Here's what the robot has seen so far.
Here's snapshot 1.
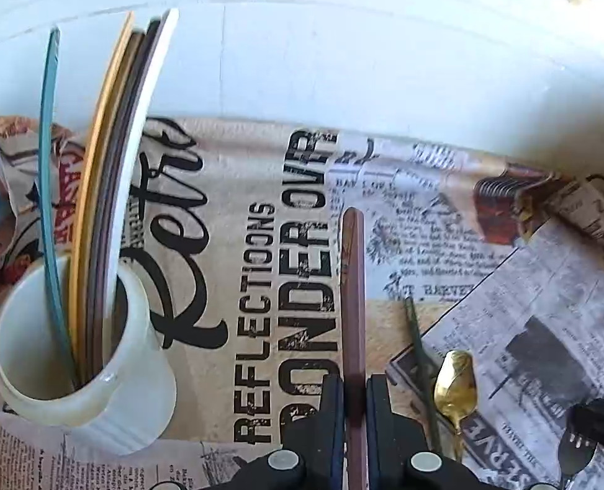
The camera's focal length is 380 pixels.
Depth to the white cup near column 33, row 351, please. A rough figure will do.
16 cm

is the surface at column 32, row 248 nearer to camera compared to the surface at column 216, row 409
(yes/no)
no

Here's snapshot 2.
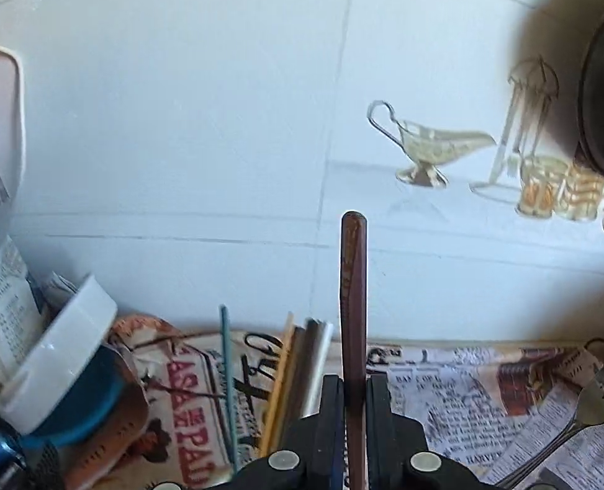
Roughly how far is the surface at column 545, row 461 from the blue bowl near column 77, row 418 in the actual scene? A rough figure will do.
53 cm

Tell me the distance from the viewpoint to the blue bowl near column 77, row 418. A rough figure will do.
31 cm

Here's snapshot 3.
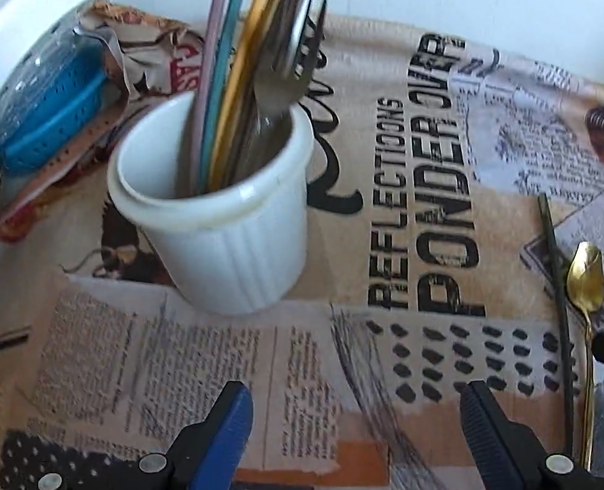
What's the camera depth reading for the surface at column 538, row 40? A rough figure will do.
29 cm

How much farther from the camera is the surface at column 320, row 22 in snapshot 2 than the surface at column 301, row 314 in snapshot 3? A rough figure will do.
9 cm

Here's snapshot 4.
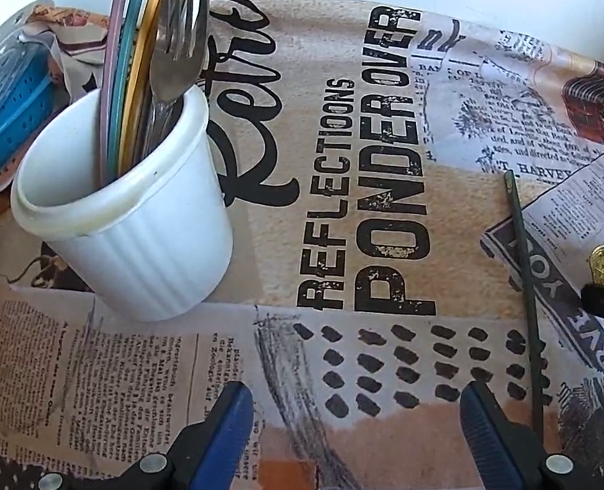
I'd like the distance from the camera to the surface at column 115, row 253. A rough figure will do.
13 cm

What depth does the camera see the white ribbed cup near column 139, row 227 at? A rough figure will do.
13 cm

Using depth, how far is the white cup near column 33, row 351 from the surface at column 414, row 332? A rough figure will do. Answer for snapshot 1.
25 cm

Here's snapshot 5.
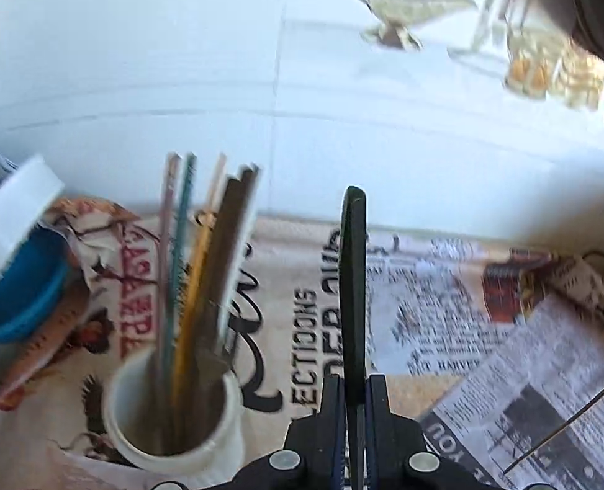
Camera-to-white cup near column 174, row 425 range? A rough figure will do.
24 cm

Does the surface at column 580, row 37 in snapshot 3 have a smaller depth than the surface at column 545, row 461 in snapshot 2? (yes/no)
yes

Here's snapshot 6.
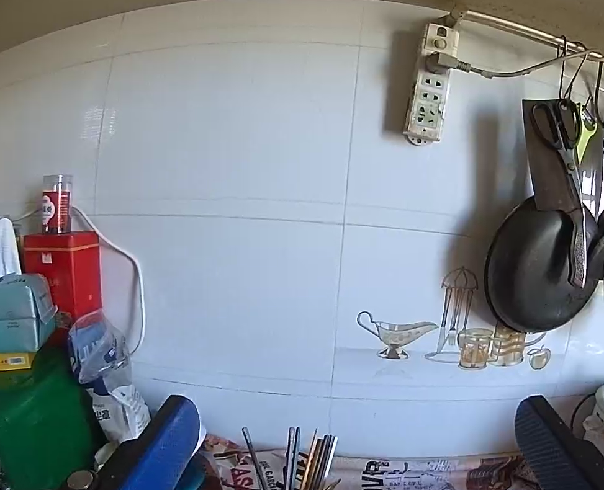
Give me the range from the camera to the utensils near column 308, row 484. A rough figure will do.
43 cm

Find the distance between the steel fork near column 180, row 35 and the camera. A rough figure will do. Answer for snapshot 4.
14 cm

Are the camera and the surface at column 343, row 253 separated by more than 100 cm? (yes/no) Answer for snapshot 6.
no

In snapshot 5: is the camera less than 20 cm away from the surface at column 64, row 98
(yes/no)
no

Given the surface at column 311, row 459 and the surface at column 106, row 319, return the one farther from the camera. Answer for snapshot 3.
the surface at column 106, row 319

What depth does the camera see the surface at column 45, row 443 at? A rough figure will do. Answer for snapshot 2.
27 cm

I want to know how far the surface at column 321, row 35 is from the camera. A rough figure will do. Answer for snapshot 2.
30 cm

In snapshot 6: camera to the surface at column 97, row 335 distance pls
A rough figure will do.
51 cm

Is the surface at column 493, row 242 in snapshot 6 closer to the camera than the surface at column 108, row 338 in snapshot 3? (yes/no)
no

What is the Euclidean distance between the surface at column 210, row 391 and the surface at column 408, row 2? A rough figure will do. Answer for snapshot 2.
46 cm

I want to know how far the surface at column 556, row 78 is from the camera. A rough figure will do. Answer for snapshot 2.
30 cm

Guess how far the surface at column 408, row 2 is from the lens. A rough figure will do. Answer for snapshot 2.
28 cm

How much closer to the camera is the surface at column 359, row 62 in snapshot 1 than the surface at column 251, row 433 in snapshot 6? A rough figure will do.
31 cm

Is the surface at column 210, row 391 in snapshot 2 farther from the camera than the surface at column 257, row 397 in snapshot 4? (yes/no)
yes

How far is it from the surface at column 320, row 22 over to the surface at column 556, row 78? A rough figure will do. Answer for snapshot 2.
24 cm

